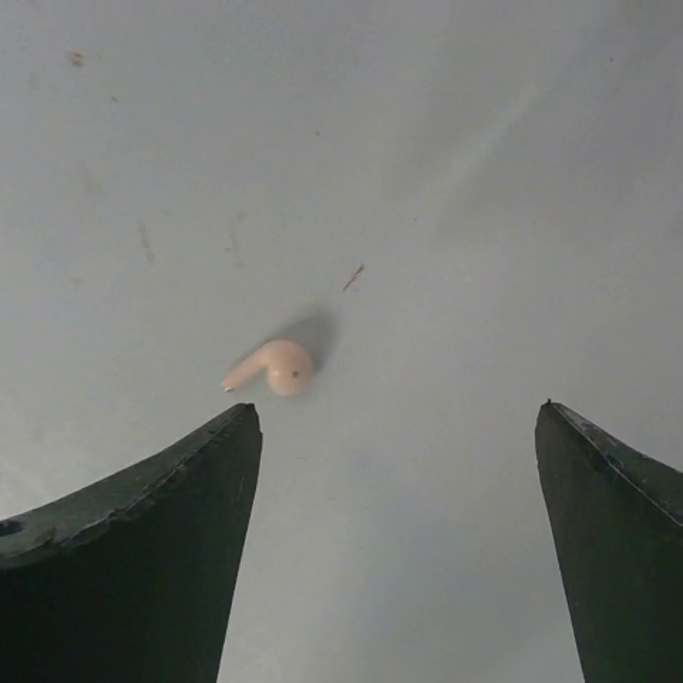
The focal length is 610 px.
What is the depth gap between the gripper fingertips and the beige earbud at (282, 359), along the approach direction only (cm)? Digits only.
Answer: 4
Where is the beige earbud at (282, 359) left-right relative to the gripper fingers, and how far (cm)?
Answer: left: 4
